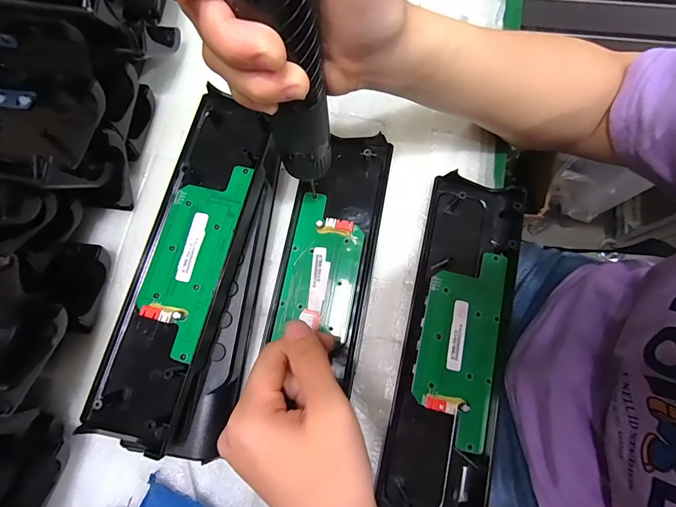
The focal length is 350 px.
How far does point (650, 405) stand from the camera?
0.231m

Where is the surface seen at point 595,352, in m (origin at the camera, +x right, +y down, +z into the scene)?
(0.243, 0.093, 0.330)

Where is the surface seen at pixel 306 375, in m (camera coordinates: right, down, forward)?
(-0.016, 0.064, 0.185)

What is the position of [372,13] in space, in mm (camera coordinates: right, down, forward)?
(14, -97, 142)

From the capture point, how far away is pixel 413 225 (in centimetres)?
28.2

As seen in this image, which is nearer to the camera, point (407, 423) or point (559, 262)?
point (407, 423)

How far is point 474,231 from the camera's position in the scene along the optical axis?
0.275 metres

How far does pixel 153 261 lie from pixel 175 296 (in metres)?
0.032

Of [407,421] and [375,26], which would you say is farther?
[407,421]

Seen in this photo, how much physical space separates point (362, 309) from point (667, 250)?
1.101 feet

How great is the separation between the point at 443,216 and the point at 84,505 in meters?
0.337

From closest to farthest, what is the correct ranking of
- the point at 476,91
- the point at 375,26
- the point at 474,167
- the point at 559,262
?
the point at 375,26, the point at 476,91, the point at 474,167, the point at 559,262

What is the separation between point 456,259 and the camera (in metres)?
0.270

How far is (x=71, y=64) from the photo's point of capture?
0.274 meters

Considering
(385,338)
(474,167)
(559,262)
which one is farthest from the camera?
(559,262)

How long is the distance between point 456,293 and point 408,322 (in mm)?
41

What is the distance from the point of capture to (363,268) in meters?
0.271

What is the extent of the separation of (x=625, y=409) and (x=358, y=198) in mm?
245

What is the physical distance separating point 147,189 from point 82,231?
0.213 feet

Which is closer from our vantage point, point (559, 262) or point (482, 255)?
point (482, 255)

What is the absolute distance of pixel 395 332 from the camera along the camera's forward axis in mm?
263

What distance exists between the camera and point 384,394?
252 mm

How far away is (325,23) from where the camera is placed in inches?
6.08
